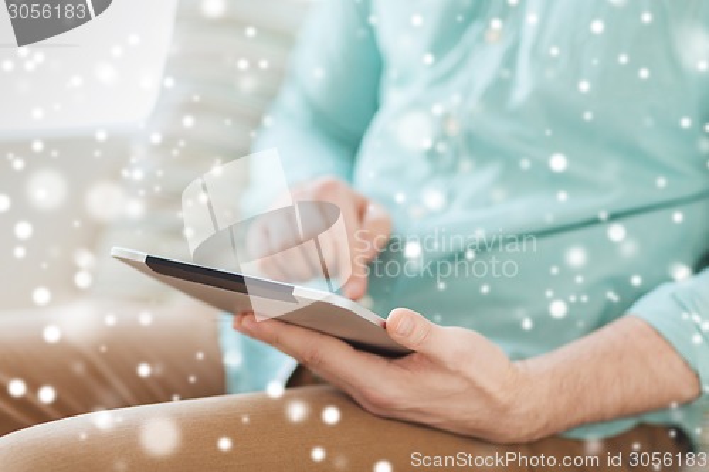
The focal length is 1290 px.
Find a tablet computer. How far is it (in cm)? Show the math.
Position in the image: (270, 299)
Opposite edges: (111, 254), (409, 350)
Apparent span = sqrt((409 - 111)^2 + (350 - 254)^2) = 313 px
True span ≈ 19.0 cm
Depth = focal length * true span / apparent span = 1290 * 19.0 / 313 = 78.3 cm
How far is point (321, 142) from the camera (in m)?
1.18
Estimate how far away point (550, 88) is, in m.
0.98
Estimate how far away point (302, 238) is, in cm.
98.4
